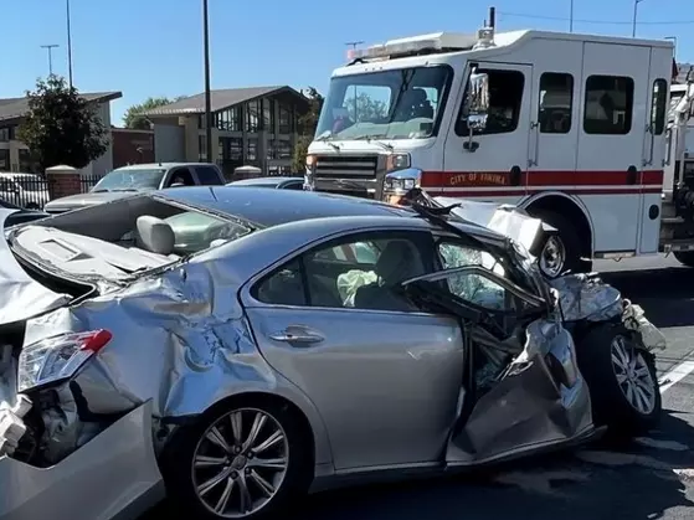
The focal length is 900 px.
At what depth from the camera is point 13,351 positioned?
3.69m

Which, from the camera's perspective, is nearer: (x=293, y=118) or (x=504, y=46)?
(x=504, y=46)

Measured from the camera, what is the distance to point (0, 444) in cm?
337

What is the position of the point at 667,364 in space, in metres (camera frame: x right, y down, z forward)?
(2.66, 0.87, 7.33)

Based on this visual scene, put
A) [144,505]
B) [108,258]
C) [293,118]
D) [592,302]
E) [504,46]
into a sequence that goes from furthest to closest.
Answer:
1. [293,118]
2. [504,46]
3. [592,302]
4. [108,258]
5. [144,505]

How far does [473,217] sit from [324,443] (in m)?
2.83

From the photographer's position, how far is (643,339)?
221 inches

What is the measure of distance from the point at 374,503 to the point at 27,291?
187 cm

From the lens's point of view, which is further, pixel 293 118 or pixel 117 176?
pixel 293 118

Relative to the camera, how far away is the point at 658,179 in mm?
10572

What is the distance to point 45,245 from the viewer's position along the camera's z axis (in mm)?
4482

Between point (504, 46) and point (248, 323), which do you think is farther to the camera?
point (504, 46)

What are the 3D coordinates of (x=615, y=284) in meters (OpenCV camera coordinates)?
(3.55, 0.33, 11.71)

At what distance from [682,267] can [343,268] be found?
36.1ft

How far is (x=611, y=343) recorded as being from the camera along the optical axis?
5.23m

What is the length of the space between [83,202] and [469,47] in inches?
255

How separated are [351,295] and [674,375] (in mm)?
3819

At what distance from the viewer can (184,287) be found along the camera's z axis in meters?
3.69

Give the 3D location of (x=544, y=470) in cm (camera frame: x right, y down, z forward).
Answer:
(106, 113, 476)

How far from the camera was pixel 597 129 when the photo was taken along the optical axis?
10087 mm

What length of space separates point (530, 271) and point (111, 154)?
45.3m

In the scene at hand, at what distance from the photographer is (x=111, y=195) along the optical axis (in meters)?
14.4

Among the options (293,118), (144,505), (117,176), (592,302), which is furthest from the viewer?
(293,118)
